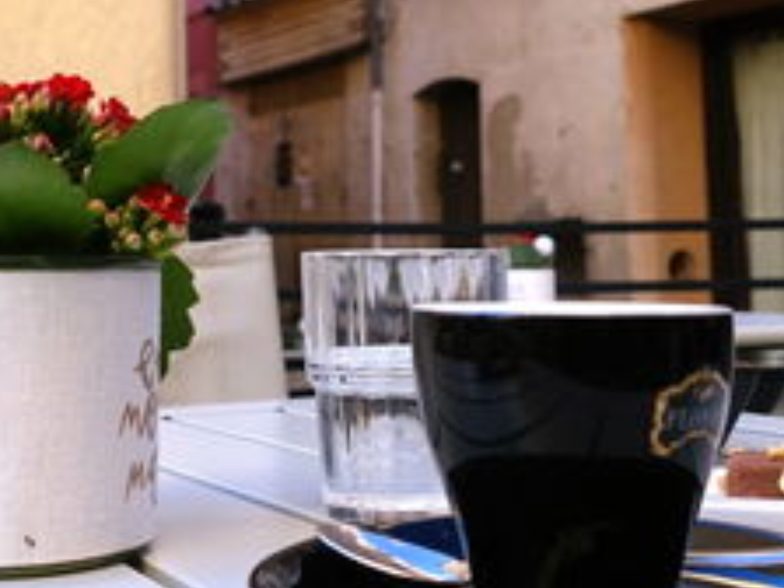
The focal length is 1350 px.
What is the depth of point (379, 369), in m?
0.81
